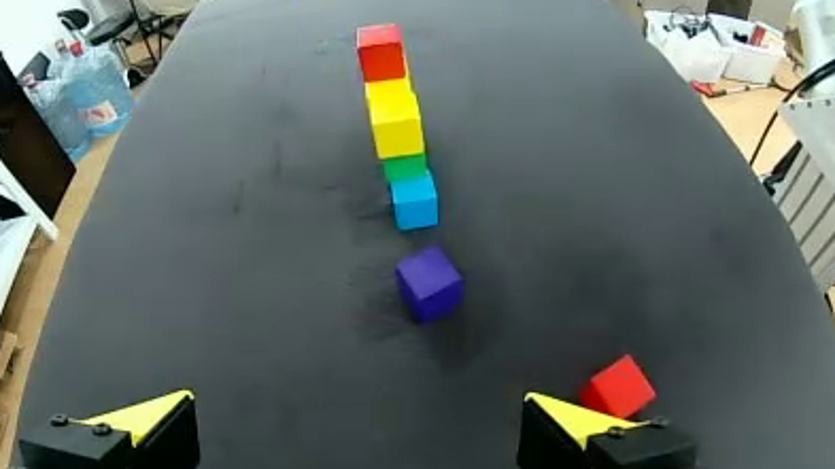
the small purple cube @ <428, 279> physical width:
3.5 cm
farthest of the small purple cube @ <428, 279> and the green cube @ <400, 168>:
the green cube
straight-line distance the red cube @ <375, 41> to the small purple cube @ <428, 279>:
16.1 cm
